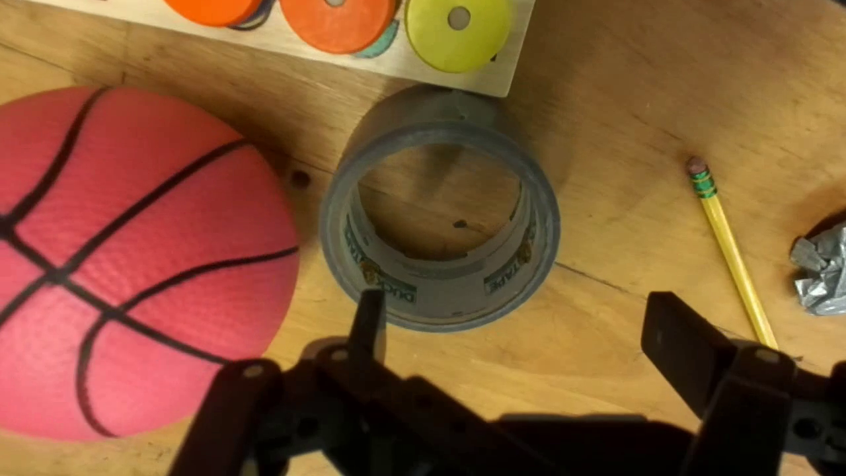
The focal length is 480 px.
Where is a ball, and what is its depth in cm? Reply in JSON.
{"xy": [148, 238], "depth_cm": 14.6}
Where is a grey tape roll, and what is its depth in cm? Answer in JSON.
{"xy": [451, 296], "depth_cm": 21.4}
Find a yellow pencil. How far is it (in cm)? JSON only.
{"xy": [697, 167], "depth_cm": 20.9}
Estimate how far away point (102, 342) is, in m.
0.145
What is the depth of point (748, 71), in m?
0.194
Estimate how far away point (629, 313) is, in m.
0.260
